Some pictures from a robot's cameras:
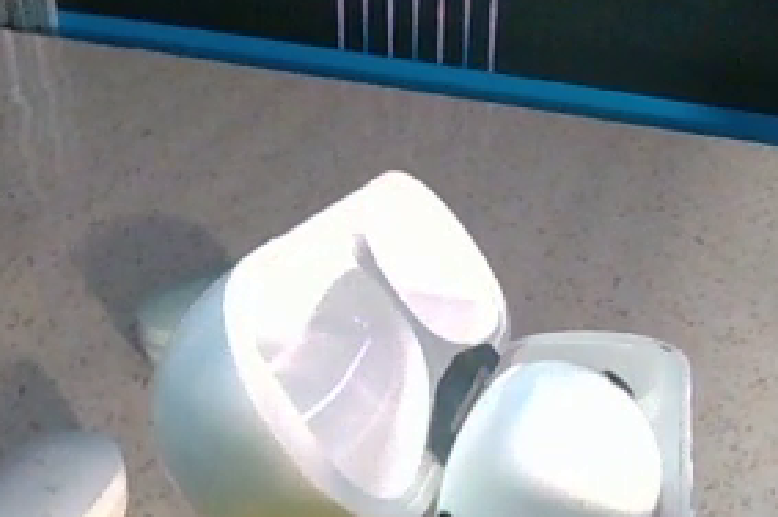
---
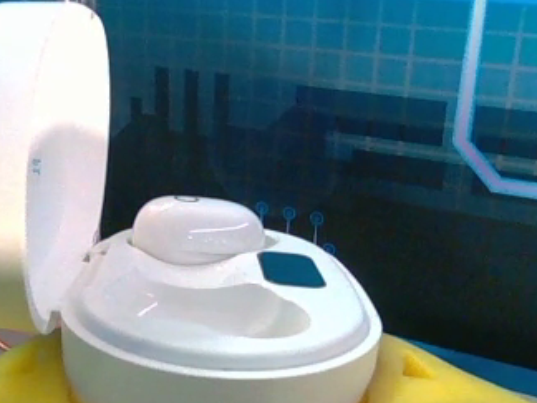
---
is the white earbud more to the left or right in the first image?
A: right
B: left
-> A
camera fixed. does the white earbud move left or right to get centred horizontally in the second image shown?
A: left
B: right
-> B
